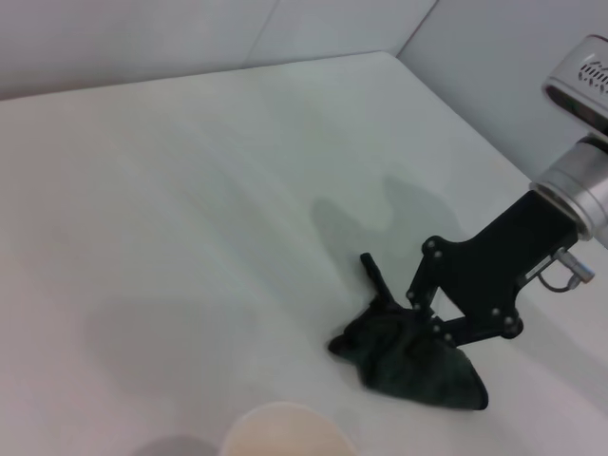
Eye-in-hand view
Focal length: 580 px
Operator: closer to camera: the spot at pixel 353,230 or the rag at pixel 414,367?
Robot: rag at pixel 414,367
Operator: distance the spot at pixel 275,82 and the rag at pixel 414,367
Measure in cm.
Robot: 35.5
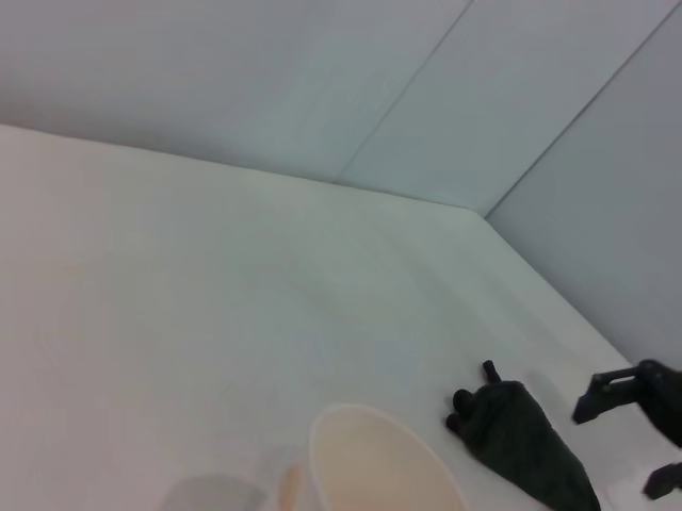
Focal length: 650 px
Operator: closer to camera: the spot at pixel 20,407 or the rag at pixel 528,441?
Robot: spot at pixel 20,407
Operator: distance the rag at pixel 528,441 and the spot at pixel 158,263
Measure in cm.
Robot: 26.6
